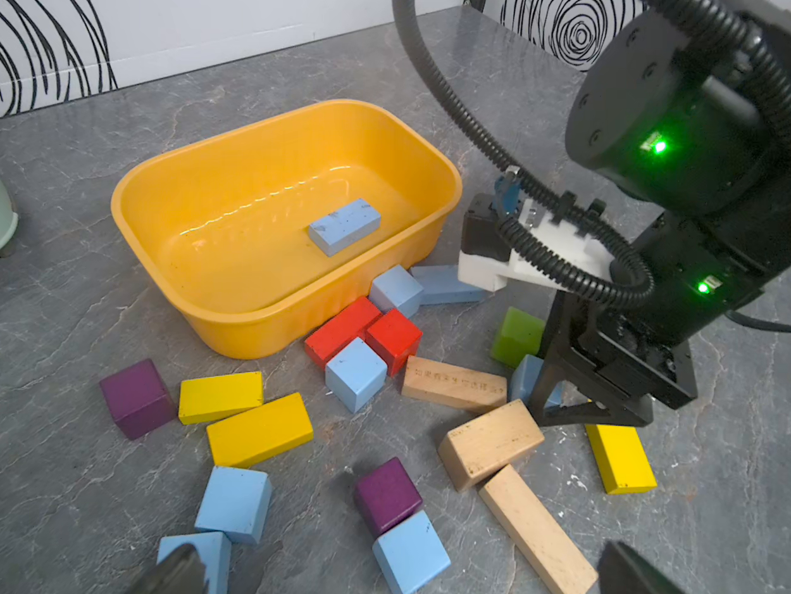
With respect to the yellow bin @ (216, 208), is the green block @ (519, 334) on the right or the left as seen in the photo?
right
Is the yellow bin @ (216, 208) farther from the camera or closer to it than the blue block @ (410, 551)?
farther
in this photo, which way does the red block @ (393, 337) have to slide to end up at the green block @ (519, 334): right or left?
right
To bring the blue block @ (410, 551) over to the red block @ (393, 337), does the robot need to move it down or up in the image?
up
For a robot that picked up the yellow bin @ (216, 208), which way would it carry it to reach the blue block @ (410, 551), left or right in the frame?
right
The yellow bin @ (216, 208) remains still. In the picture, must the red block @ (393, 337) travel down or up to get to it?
up
